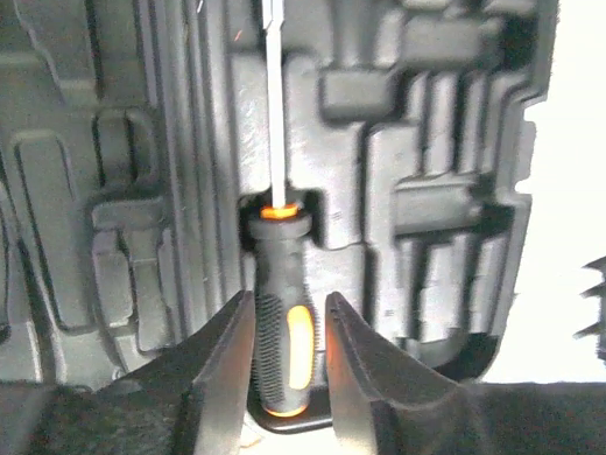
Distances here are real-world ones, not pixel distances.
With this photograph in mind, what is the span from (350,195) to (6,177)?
12.9 centimetres

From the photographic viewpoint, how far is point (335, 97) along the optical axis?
17.8 centimetres

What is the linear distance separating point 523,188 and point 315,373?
132mm

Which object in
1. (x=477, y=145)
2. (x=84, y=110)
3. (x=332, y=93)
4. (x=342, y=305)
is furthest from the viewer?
(x=477, y=145)

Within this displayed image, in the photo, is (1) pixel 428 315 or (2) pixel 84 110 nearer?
(2) pixel 84 110

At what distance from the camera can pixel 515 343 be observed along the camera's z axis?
28.1cm

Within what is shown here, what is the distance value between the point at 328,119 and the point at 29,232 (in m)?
0.12

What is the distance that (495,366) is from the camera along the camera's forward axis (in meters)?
0.28

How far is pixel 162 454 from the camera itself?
52mm

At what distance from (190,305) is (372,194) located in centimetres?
8.8

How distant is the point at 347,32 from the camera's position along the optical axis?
0.18m

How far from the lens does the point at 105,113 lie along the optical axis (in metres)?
0.15

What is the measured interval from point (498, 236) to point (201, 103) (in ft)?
0.50

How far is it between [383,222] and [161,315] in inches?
4.00

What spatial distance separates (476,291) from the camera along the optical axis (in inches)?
8.92

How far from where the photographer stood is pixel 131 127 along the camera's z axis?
16.1 cm

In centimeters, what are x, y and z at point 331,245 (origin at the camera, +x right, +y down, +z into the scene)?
(1.2, 0.8, 19.1)

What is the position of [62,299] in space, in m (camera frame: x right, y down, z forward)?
(-0.094, 0.028, 0.174)

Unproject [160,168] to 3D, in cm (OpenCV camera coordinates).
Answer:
(-5.3, -2.2, 16.9)

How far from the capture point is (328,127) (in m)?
0.18

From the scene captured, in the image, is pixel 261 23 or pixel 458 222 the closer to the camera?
pixel 261 23

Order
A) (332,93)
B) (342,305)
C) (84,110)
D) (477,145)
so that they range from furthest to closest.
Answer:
(477,145)
(332,93)
(84,110)
(342,305)

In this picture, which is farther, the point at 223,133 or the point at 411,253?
the point at 411,253
